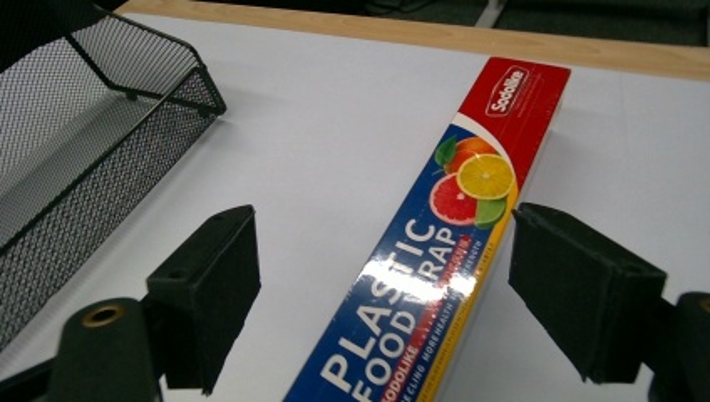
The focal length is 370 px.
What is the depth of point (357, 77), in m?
0.35
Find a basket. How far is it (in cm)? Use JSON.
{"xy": [111, 103], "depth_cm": 39.5}
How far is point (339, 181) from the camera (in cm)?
27.9
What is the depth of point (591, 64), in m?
0.33
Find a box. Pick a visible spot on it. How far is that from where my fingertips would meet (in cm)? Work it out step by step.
Where the fingertips would meet: at (383, 222), depth: about 11.2 cm
Box: at (385, 347), depth: about 14.9 cm
Ahead = object depth - fingertip depth = 14.9 - 11.2 = 3.7 cm
Right of the fingertips: about 0.4 cm
Down from the fingertips: about 5.3 cm
Distance = sqrt(ahead^2 + right^2 + down^2) = sqrt(3.7^2 + 0.4^2 + 5.3^2) = 6.5 cm
